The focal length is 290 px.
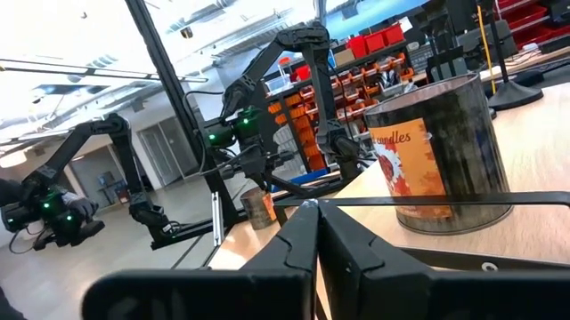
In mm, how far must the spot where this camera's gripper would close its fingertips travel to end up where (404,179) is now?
107

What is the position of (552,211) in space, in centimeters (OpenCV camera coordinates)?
(15.3, 2.8, 16.3)

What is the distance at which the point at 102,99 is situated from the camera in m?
4.807

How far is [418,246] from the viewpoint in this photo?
18.5cm

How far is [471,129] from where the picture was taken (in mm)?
170

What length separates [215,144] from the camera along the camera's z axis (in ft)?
2.209

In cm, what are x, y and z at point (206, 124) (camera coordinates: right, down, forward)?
(-19.0, -8.9, 68.0)

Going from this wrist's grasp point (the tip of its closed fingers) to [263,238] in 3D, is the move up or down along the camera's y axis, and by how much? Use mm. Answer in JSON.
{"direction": "down", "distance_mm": 160}

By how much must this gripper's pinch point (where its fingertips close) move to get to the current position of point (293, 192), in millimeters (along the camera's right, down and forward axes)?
(9, 66, 693)

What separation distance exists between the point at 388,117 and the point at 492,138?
0.064m

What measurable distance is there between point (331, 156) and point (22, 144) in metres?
5.781

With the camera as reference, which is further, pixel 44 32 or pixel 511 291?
pixel 44 32

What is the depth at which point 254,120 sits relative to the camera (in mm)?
672

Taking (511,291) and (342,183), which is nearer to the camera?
(511,291)

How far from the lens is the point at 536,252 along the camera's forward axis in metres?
0.143

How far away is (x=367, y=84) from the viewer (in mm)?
2531

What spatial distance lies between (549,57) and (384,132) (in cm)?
294.9

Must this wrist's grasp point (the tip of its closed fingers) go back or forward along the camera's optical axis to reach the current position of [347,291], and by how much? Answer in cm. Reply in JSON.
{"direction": "back", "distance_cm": 4.2}

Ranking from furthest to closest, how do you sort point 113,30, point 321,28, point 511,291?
1. point 113,30
2. point 321,28
3. point 511,291

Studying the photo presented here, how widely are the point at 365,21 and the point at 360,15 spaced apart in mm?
115

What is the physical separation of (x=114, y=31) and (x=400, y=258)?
15.067ft

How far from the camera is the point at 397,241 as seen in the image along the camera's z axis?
0.644 ft

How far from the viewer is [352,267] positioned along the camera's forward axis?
2.50 inches

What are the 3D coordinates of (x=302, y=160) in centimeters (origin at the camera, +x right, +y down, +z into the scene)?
(18.7, -2.1, 340.5)

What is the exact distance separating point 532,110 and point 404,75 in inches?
96.58

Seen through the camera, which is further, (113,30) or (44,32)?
(113,30)

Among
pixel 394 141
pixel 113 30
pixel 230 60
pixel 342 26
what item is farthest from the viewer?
pixel 230 60
